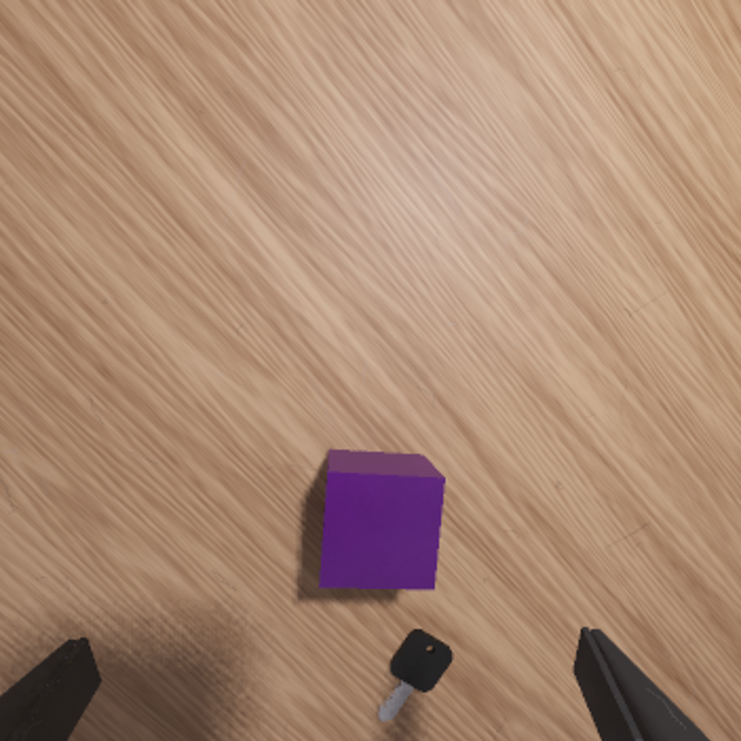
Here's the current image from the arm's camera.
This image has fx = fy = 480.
The range from the camera to the block @ column 381, row 520 is 165 mm.
Aligning the fingers with the surface at column 146, row 32, as seen in the wrist camera, takes a vertical move of 148 mm up.
Judging by the wrist camera, the tool tip reaches alignment with the key @ column 414, row 670 by moving down.
Compared with the jaws, the surface at column 146, row 32 is off to the left.
The key @ column 414, row 670 lies to the gripper's right.
To center the surface at column 186, row 245 on the tool axis, the gripper moves 65 mm left and 75 mm up.
